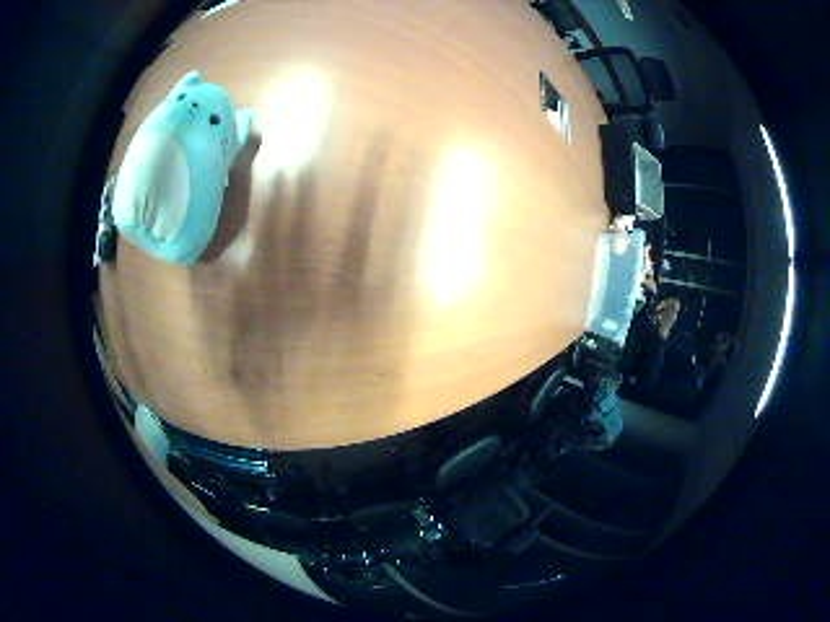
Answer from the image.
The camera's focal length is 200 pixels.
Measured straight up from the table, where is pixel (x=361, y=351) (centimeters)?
0.0 cm
